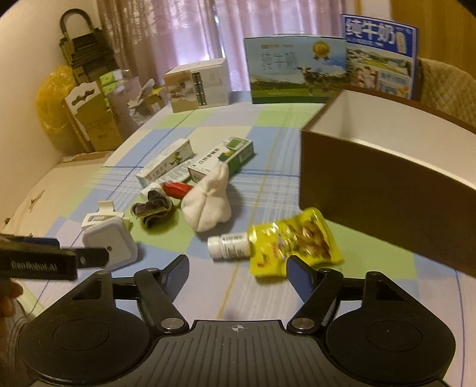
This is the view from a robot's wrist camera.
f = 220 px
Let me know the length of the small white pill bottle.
4.9 cm.
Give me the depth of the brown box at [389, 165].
17.8 cm.
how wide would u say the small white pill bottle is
2.9 cm.
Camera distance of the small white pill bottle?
24.6 cm.
